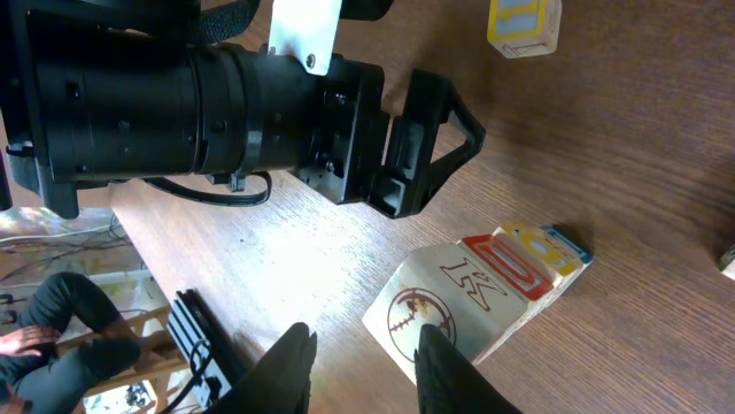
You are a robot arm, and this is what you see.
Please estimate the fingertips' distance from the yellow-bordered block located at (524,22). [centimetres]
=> roughly 18.9 centimetres
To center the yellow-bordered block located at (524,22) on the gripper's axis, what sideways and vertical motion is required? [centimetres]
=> right 8.5 centimetres, up 7.8 centimetres
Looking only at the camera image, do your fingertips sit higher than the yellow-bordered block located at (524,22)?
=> no
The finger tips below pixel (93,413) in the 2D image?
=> no
